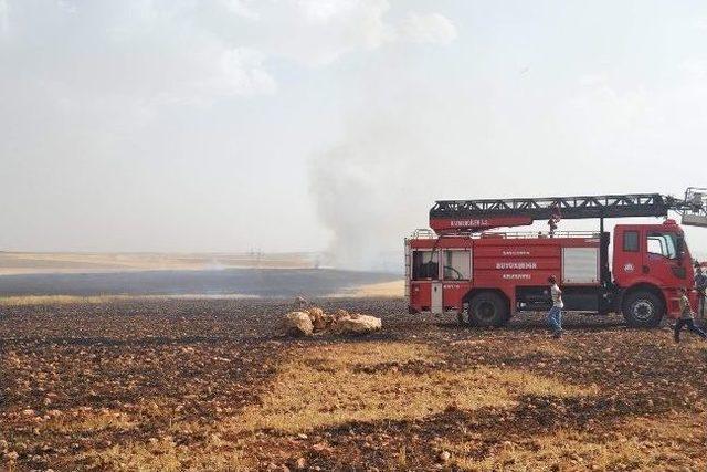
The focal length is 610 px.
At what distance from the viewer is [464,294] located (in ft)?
71.6

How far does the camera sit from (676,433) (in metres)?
8.70

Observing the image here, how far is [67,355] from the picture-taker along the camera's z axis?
53.9 ft

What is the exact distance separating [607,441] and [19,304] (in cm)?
3717

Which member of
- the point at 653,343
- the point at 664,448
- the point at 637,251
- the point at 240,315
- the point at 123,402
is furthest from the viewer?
the point at 240,315

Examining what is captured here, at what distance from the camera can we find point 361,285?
228 ft

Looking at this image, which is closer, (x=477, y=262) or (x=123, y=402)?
(x=123, y=402)

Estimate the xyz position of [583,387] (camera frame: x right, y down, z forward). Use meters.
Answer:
(4.39, 2.88, 11.66)

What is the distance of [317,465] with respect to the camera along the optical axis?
24.9 ft

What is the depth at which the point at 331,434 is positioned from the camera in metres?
8.79

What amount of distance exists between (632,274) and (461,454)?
51.2 ft

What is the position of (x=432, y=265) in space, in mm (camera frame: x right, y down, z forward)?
(2851, 1077, 22109)

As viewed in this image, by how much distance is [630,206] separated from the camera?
22484mm

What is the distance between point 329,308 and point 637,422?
986 inches

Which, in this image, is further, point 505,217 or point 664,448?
point 505,217

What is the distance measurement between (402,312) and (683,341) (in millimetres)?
13971

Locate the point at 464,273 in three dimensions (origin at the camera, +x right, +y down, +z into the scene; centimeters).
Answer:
(397, 134, 2192)

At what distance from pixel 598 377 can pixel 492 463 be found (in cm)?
604

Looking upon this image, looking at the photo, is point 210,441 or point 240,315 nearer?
point 210,441

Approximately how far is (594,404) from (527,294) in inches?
452

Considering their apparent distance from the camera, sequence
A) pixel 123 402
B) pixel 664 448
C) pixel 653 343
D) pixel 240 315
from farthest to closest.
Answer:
1. pixel 240 315
2. pixel 653 343
3. pixel 123 402
4. pixel 664 448

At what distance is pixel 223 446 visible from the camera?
8266mm

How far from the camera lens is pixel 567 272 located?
2156 cm
